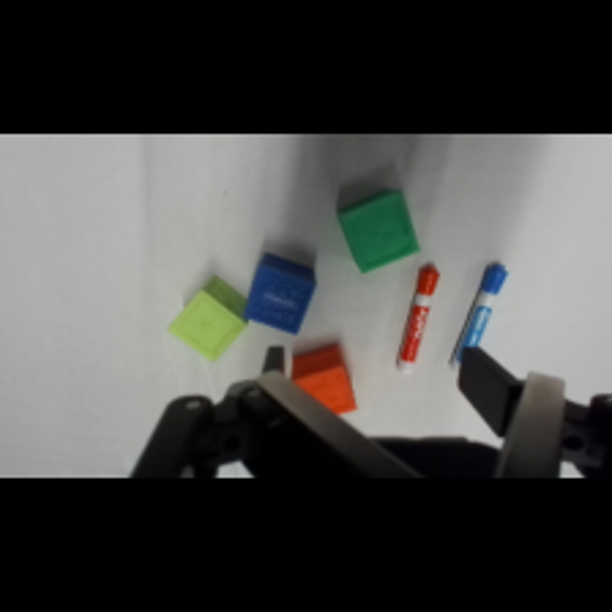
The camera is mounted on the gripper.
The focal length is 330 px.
Q1. Which side of the orange cube at (x=323, y=375) is the blue-and-white marker at (x=495, y=274) on in the image, left or right? Return JSON.
A1. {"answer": "right"}

Q2. Which side of the image would the lime-green cube at (x=214, y=321) move toward on its way to the dark green cube at (x=378, y=230), the left or the right? Return JSON.
A2. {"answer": "right"}

Q3. Please say which way the red-and-white marker at (x=427, y=282) must be moved horizontally for it to be centred in this photo. Return JSON.
A3. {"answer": "left"}

Q4. Does the dark green cube at (x=378, y=230) have a width above 130 mm? Return JSON.
A4. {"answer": false}

Q5. can you tell me if the blue-and-white marker at (x=495, y=274) is down or up from the orange cube at (x=323, y=375) in the picture? Return JSON.
A5. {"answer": "up"}

